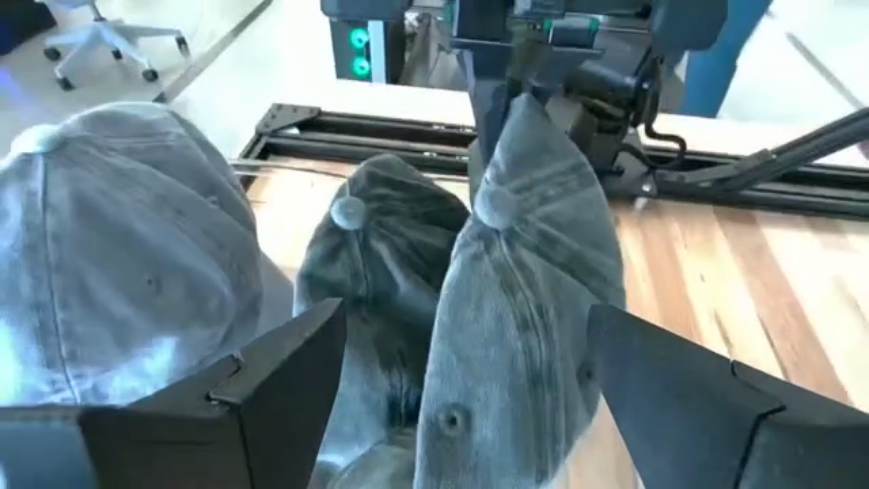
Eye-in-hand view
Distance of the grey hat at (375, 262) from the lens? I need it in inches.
7.7 inches
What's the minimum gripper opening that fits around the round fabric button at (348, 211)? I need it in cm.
1.6 centimeters
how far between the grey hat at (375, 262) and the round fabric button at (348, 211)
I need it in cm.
2.6 centimeters
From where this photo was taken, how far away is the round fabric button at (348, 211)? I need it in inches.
7.8 inches
